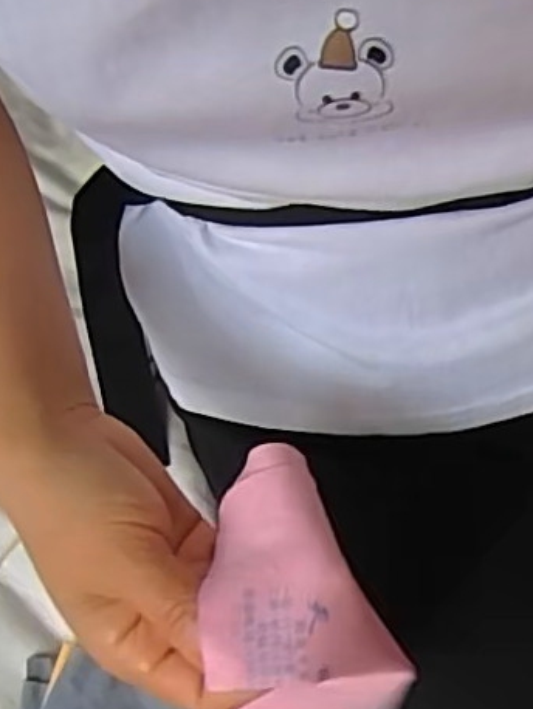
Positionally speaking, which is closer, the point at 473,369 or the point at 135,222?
the point at 473,369

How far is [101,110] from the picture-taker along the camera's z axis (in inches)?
10.24

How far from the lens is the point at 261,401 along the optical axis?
15.57 inches

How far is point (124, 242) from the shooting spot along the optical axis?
420 millimetres

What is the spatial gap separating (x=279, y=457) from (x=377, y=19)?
0.473 ft

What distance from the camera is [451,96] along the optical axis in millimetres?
244

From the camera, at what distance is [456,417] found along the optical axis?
381 mm

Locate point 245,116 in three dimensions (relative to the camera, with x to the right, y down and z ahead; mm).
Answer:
(-6, -70, 257)

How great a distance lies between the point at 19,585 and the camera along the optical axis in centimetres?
48.9

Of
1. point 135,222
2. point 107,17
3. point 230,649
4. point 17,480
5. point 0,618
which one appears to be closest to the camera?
point 107,17

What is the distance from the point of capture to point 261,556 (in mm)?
273

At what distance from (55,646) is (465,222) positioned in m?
0.320

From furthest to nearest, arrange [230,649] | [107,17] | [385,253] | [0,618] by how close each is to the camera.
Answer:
[0,618] → [385,253] → [230,649] → [107,17]

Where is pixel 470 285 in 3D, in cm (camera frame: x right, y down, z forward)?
(7.9, -2.6, 33.6)

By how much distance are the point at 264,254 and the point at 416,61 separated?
5.01 inches

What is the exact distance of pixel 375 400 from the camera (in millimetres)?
378

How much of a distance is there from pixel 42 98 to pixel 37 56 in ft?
0.050

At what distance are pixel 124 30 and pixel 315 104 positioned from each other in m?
0.056

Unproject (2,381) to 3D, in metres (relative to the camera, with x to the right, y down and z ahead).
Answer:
(-0.094, 0.010, 0.308)

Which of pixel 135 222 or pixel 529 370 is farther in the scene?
pixel 135 222

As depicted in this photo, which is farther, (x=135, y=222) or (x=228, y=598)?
(x=135, y=222)

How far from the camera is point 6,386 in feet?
1.006

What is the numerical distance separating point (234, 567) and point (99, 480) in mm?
52
